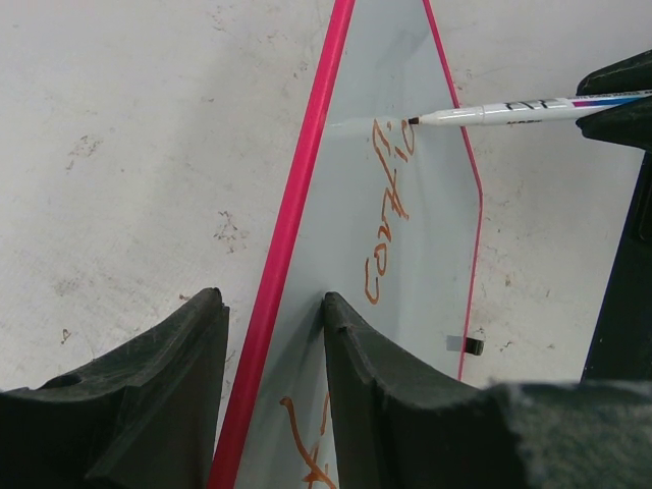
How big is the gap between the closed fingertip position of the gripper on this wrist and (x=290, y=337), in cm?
2.1

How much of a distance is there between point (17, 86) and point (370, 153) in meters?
0.355

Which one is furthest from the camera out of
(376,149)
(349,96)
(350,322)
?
(376,149)

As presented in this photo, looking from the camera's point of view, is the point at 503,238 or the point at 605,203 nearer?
the point at 503,238

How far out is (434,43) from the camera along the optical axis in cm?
24.9

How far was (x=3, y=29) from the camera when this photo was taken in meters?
0.370

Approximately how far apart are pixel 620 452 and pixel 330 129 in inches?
5.09

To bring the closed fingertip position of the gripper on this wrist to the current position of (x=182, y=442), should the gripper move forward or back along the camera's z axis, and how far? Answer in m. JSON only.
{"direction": "back", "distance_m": 0.062}

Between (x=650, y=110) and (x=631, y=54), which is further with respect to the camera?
(x=631, y=54)

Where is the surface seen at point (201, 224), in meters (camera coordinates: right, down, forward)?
(-0.108, -0.017, 0.372)

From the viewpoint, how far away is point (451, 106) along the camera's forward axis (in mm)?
286

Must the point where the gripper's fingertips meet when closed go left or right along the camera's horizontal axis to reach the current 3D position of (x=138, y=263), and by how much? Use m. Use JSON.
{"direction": "left", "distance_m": 0.137}

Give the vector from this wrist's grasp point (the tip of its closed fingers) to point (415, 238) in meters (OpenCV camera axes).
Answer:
(0.064, -0.022, 0.088)

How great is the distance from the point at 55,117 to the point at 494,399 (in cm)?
42.9

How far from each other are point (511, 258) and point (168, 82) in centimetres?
36.4

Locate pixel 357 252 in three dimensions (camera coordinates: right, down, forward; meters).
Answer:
(0.012, 0.003, 0.173)

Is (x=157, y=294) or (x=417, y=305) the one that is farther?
(x=157, y=294)

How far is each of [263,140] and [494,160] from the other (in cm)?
23.4

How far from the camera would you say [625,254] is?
18.46 inches

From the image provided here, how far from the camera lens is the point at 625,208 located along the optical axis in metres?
0.485

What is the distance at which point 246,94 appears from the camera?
1.350ft

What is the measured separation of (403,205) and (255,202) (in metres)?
0.199

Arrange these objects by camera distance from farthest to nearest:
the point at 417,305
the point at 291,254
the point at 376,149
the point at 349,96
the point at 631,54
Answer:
the point at 631,54, the point at 417,305, the point at 376,149, the point at 349,96, the point at 291,254

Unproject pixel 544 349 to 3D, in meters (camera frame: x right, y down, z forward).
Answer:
(0.201, 0.098, 0.423)

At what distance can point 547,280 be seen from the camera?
0.441m

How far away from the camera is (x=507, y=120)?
0.698 feet

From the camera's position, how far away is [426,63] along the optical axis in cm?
23.6
